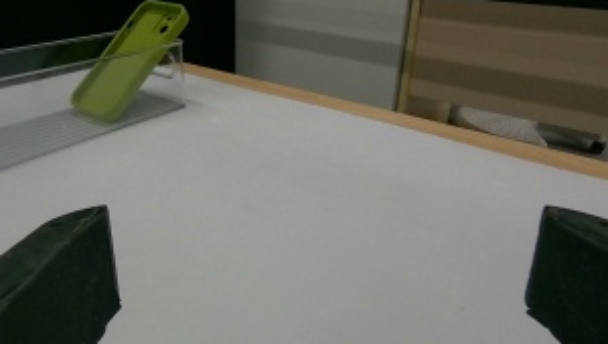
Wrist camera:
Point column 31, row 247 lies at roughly 6.9 centimetres from the camera.
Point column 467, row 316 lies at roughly 22.9 centimetres from the camera.
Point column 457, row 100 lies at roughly 149.4 centimetres from the camera.
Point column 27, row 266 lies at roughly 6.4 centimetres from the camera.
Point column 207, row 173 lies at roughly 36.2 centimetres from the camera.
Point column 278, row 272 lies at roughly 25.5 centimetres from the camera.
